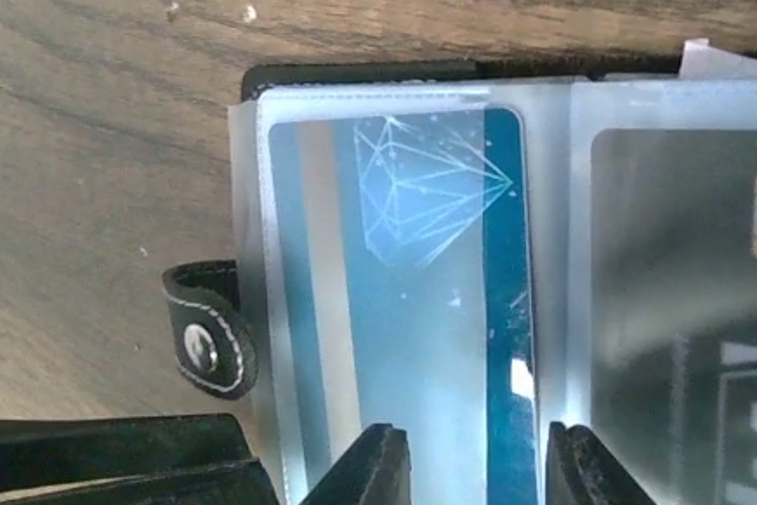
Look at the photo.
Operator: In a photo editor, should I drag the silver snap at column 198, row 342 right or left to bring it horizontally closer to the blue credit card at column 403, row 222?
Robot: right
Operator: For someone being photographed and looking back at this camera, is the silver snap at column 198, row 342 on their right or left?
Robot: right
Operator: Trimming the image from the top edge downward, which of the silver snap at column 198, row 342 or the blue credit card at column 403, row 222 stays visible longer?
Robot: the silver snap
